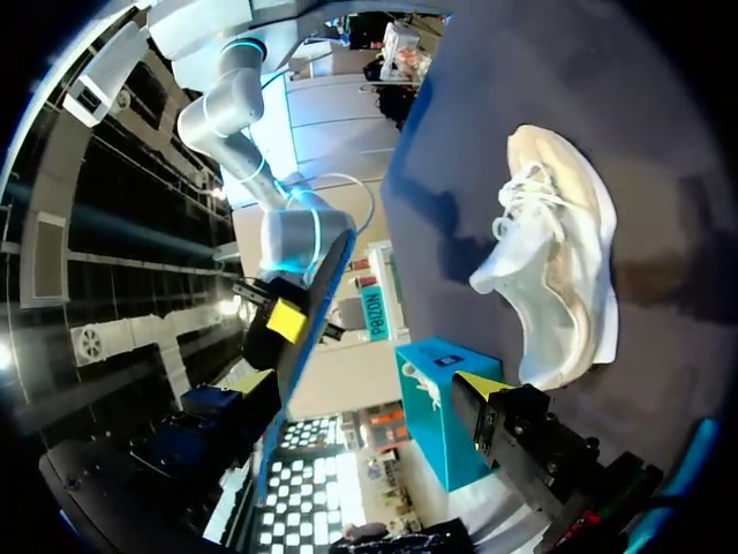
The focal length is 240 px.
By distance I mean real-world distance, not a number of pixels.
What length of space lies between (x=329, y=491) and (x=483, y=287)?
791.3 centimetres

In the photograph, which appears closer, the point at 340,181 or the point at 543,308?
the point at 543,308

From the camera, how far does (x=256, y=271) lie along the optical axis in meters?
2.126

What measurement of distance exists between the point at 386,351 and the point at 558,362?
249.5 centimetres

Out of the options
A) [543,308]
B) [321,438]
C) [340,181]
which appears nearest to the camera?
[543,308]

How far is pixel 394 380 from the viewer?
264.5cm

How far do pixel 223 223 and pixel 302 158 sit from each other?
18.102ft

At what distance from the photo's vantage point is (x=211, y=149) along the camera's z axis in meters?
0.391

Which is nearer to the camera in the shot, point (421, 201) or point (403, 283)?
point (421, 201)

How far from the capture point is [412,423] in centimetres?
72.3

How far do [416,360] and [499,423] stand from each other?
52.6 cm

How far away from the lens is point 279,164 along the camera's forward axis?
171.2 cm

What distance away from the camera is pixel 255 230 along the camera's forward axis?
206.6 cm

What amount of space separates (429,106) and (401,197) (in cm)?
37.7

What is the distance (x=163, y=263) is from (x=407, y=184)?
5.637 m

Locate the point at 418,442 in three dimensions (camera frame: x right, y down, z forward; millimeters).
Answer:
(154, 480, 610)

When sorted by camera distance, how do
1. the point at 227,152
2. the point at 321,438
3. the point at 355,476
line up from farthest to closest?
the point at 321,438, the point at 355,476, the point at 227,152

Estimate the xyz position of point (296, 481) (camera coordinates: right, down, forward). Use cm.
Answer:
(-213.0, 606.7, 537.8)

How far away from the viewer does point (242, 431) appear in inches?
2.65

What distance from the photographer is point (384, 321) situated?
184.3 centimetres

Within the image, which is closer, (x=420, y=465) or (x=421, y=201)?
(x=421, y=201)

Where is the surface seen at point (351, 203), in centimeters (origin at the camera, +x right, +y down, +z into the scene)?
(-14.6, -73.9, 219.5)

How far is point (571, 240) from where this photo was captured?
0.491 ft
